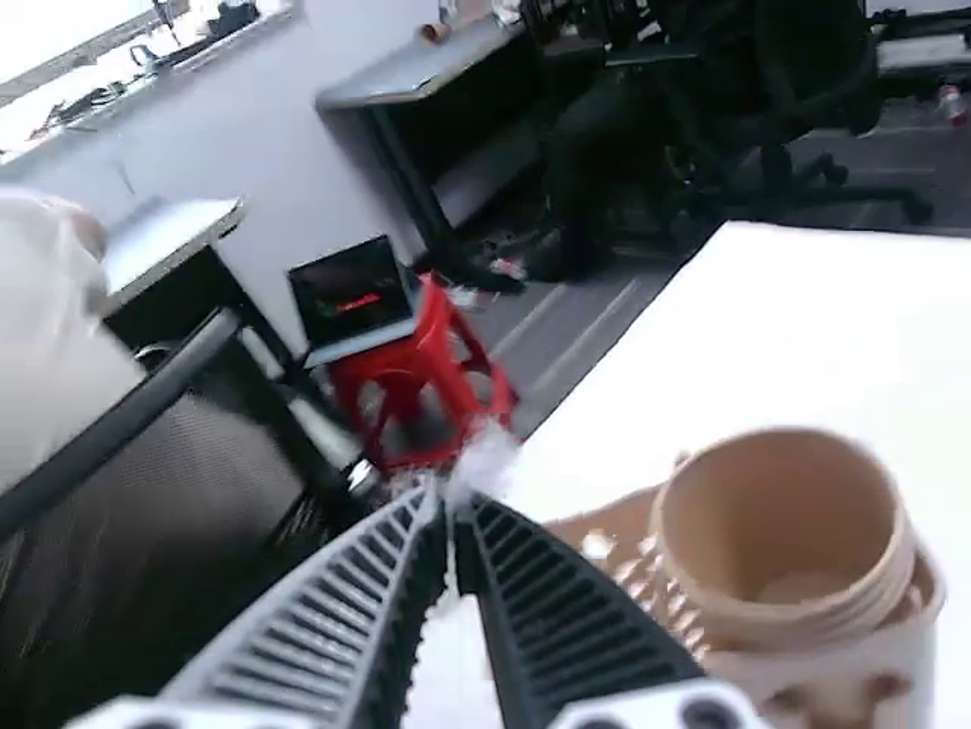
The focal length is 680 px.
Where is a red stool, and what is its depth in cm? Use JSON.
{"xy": [419, 360], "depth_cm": 134.2}
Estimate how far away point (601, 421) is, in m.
0.525
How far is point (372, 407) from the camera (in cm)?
165.9
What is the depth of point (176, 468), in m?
0.581
